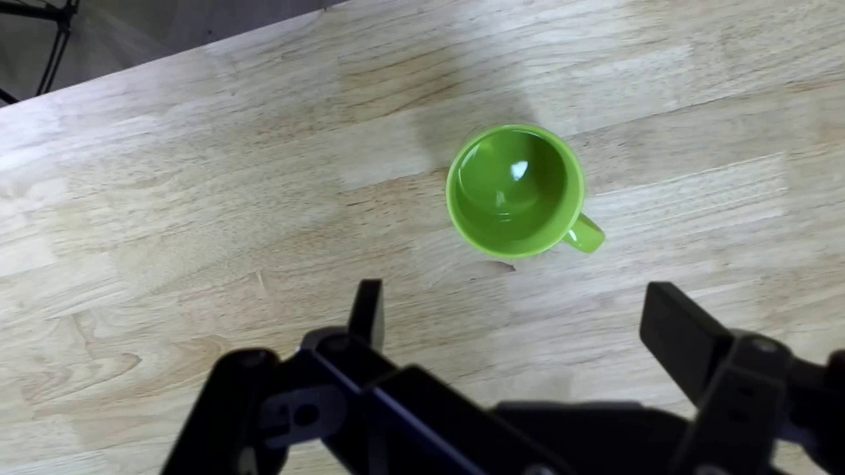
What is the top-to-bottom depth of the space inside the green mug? 9.0 cm
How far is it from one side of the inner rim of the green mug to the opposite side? 7.6 cm
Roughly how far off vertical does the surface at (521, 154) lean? 77 deg
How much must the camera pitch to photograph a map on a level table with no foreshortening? 18 deg
